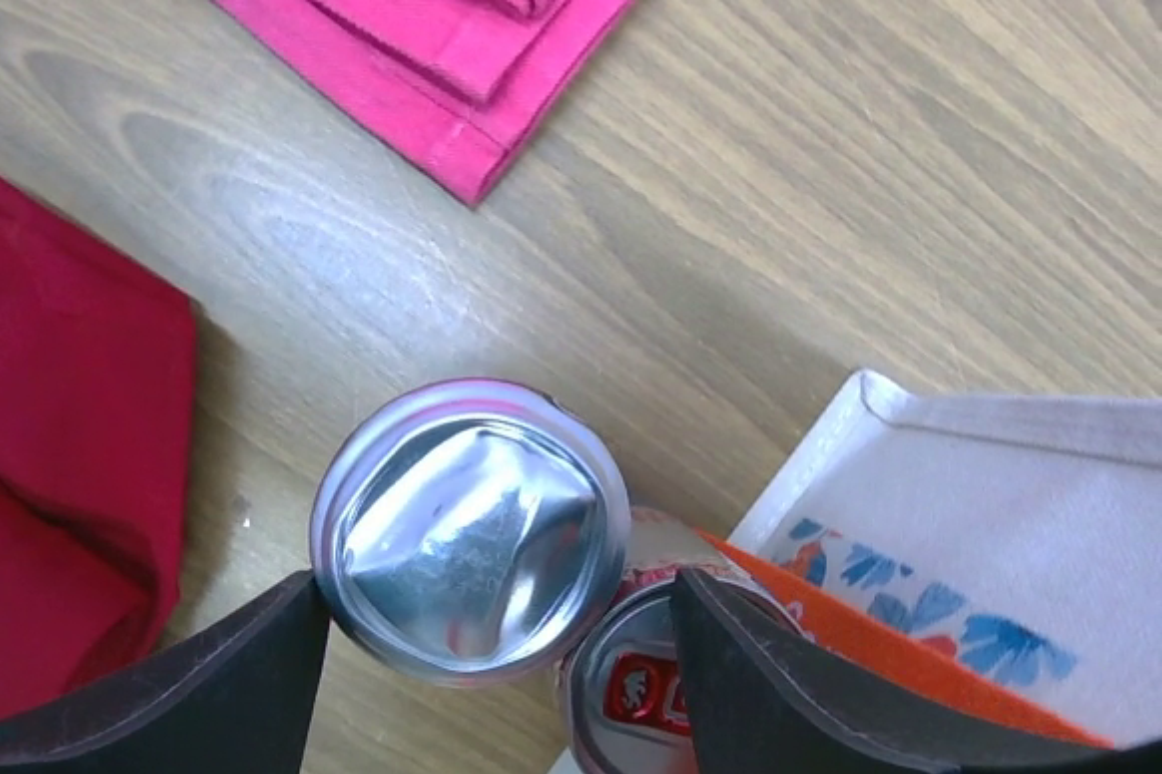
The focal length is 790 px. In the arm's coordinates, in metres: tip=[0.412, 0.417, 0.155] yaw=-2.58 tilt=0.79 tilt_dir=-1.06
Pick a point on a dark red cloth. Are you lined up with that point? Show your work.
Dark red cloth: pixel (40, 354)
Spot straight below the gripper: (496, 586)
Offset right in the picture ≈ -0.143 m
Offset up in the picture ≈ 0.054 m
Picture right, in the arm's axes = (cos(yaw), sin(yaw)) = (cos(-2.58), sin(-2.58)) = (-0.846, -0.533)
Picture up, in the arm's axes = (-sin(yaw), cos(yaw)) = (0.533, -0.846)
Move = offset right × picture right + offset up × picture up = -0.143 × (-0.846, -0.533) + 0.054 × (0.533, -0.846) = (0.150, 0.031) m
Target = tip + move = (0.412, 0.417) + (0.150, 0.031) = (0.562, 0.448) m
Distance to move = √(0.150² + 0.031²) = 0.153 m
Lined up (within 0.02 m)? 0.153 ≥ 0.02, so no
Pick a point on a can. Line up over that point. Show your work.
Can: pixel (472, 513)
Spot straight below the gripper: (496, 586)
Offset right in the picture ≈ -0.004 m
Offset up in the picture ≈ 0.016 m
Picture right, in the arm's axes = (cos(yaw), sin(yaw)) = (cos(-2.58), sin(-2.58)) = (-0.846, -0.533)
Picture up, in the arm's axes = (-sin(yaw), cos(yaw)) = (0.533, -0.846)
Move = offset right × picture right + offset up × picture up = -0.004 × (-0.846, -0.533) + 0.016 × (0.533, -0.846) = (0.012, -0.011) m
Target = tip + move = (0.412, 0.417) + (0.012, -0.011) = (0.424, 0.406) m
Distance to move = √(0.012² + (-0.011)²) = 0.016 m
Lined up before the move (within 0.02 m)? 0.016 < 0.02, so yes
